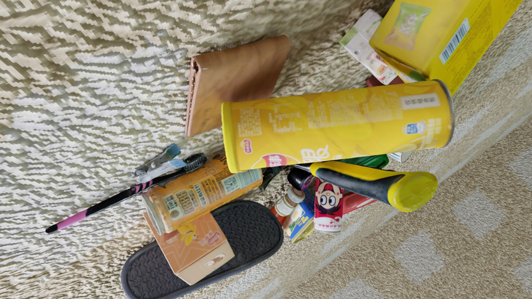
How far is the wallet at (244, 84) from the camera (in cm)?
39.1
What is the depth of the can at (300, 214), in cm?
80.1
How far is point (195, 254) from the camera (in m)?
0.492
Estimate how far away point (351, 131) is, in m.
0.340
